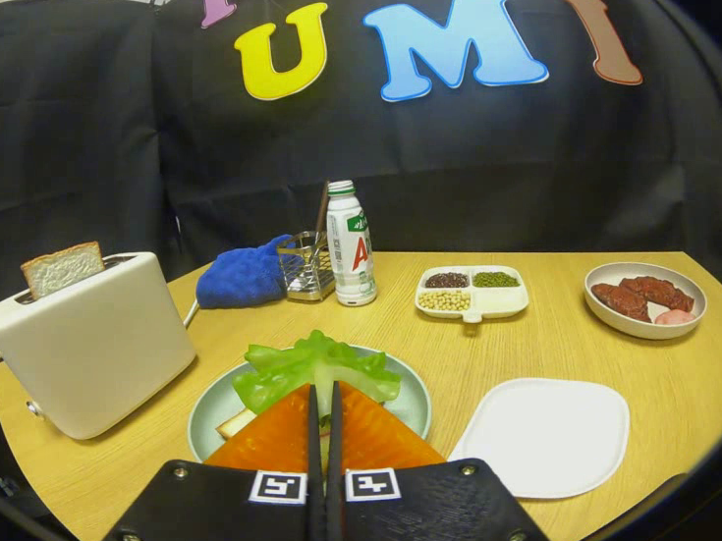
Operator: Give the depth of the white tray at [544, 434] relative to the camera. I need it in cm. No need to be exact.
Robot: Around 20 cm
Operator: Give the depth of the blue cloth at [242, 277] relative to the camera. I need it in cm. No need to be exact.
Robot: Around 53 cm
Operator: Give the depth of the white bottle at [352, 245] relative to the camera. I need it in cm. No need to be exact.
Robot: Around 46 cm
Operator: Give the depth of the white toaster at [92, 346] relative to the camera. I need it in cm. No need to be exact.
Robot: Around 22 cm
Operator: Give the depth of the pale green plate at [412, 405] relative to the camera. I need it in cm. No need to be exact.
Robot: Around 26 cm
Operator: Give the depth of the spot at [103, 248] relative to the camera. I need it in cm. No need to be exact.
Robot: Around 83 cm
Operator: distance camera the spot at [72, 181]
I need it in cm. No need to be exact.
Robot: Around 68 cm
